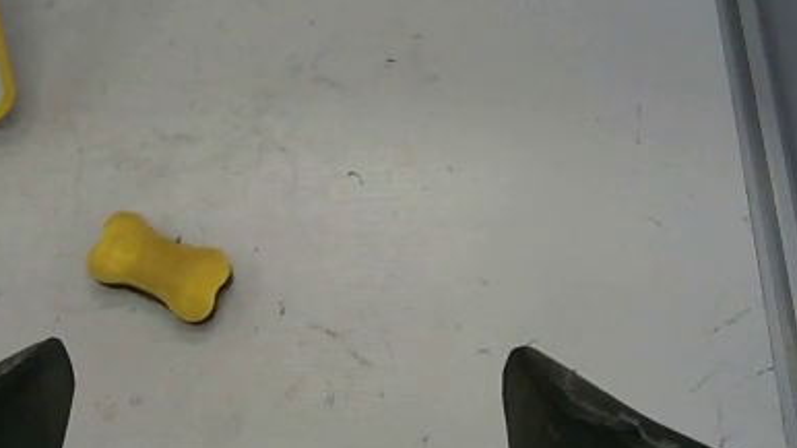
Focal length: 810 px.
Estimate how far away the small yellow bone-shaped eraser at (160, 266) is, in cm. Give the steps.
True span ≈ 6.7 cm
Edges: (102, 240), (217, 292)
Span in the image = √((217 - 102)² + (292 - 240)²) = 126 px
Distance from the camera = focal length · true span / span in the image = 810 · 6.7 / 126 = 43.1 cm
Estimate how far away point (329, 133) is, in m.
0.456
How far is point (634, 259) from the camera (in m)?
0.433
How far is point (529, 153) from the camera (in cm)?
45.0
